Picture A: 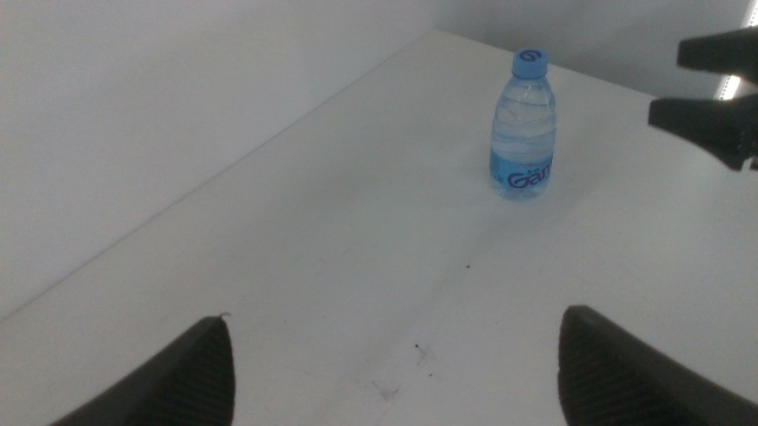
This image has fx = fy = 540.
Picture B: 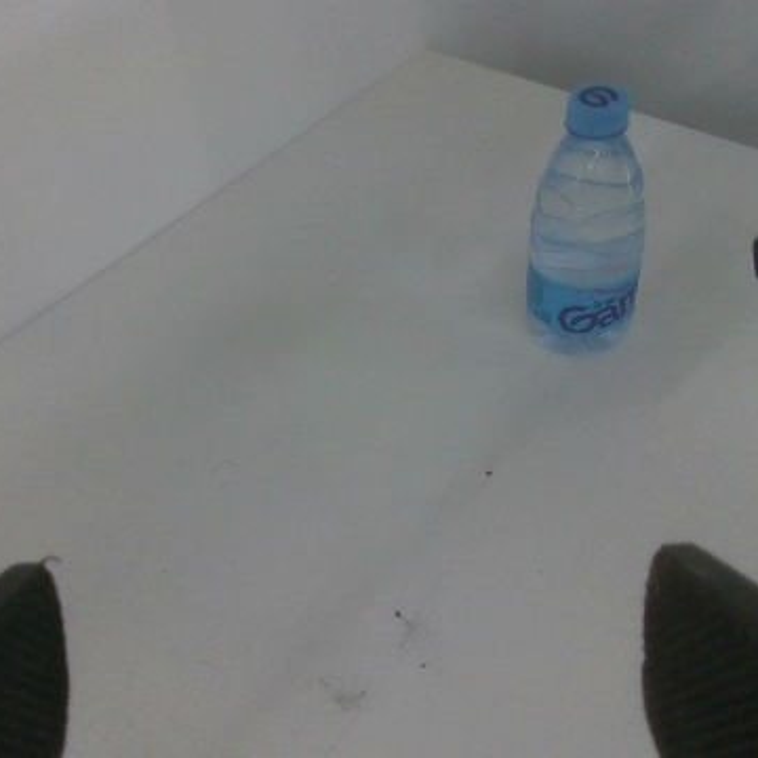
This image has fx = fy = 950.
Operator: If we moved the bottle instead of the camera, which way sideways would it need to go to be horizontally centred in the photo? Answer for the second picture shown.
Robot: left
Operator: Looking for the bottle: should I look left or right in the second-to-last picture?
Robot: right
